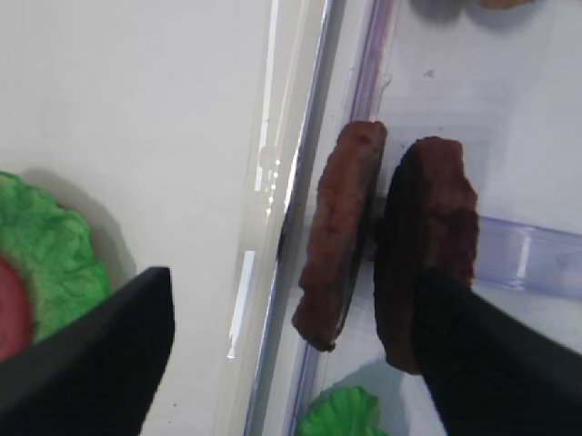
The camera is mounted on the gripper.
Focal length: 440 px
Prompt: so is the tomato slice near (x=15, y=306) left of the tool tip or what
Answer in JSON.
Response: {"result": true}

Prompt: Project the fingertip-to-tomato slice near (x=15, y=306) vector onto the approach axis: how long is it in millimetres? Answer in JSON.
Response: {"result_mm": 73}

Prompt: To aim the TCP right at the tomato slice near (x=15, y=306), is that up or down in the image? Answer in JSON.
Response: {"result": "down"}

